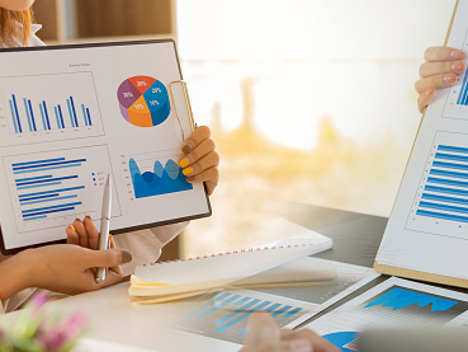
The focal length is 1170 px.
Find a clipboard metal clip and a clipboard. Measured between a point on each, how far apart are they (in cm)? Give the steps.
Clipboard metal clip: at (187, 107), depth ~ 130.1 cm
Clipboard: at (83, 136), depth ~ 122.8 cm
Gap across the image ~ 10.7 cm
Depth gap = 130.1 - 122.8 = 7.3 cm
Distance = sqrt(gap across the image**2 + depth gap**2) = sqrt(10.7**2 + 7.3**2) = 13.0 cm
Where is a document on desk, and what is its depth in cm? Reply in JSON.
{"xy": [272, 299], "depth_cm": 115.4}
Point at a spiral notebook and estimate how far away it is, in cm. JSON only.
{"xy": [227, 267], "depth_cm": 120.9}
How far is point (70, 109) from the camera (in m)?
1.228
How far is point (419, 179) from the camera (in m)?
1.268
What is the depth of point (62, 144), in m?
1.214
